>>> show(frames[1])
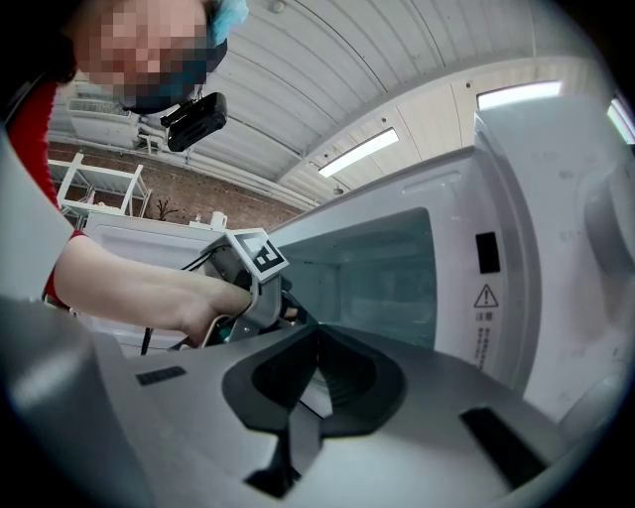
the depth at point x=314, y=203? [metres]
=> Point x=314, y=203 sits about 2.87 m away.
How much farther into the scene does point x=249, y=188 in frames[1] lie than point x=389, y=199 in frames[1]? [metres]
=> 2.19 m.
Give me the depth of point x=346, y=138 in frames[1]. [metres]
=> Point x=346, y=138 in frames[1] sits about 1.70 m away.
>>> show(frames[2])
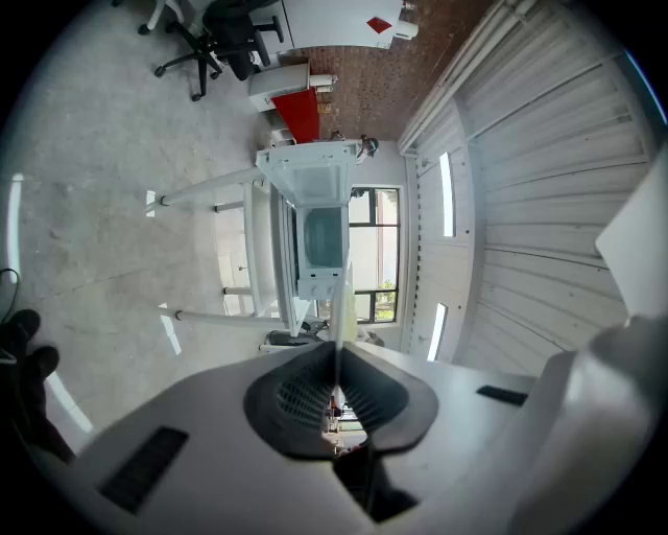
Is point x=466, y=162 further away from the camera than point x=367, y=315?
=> No.
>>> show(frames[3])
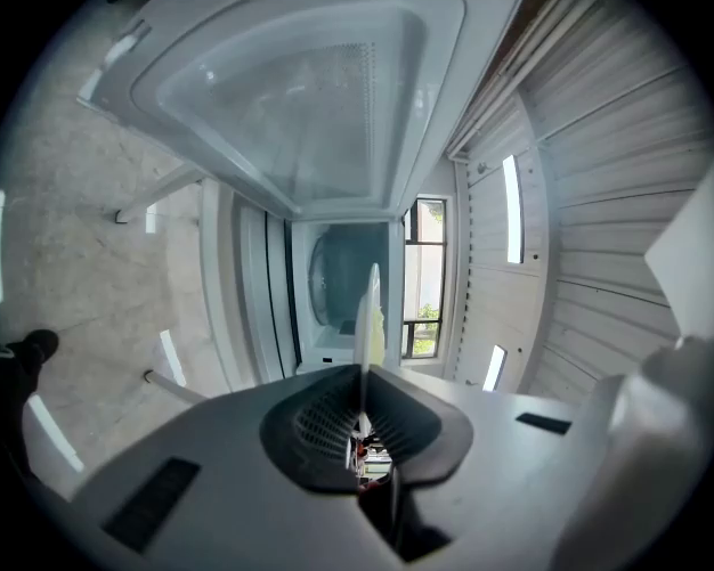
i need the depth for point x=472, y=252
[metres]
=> That's 2.62 m.
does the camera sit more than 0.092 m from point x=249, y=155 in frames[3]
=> Yes.
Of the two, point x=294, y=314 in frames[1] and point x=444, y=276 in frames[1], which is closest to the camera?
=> That's point x=444, y=276 in frames[1].
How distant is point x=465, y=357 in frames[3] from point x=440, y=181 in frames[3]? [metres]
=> Somewhere around 3.28 m.
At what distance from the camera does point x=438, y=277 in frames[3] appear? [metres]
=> 3.12 m from the camera.
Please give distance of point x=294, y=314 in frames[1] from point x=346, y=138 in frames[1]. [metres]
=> Straight line: 2.24 m.
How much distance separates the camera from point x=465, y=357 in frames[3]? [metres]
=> Depth: 2.76 m.
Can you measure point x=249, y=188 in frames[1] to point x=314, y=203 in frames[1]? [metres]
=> About 1.23 m apart.
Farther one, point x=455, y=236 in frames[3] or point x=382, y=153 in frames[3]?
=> Point x=455, y=236 in frames[3], it's more distant.
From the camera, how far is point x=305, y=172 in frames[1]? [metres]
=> Approximately 2.41 m.
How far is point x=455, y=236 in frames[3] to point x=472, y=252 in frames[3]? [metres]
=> Approximately 0.42 m.
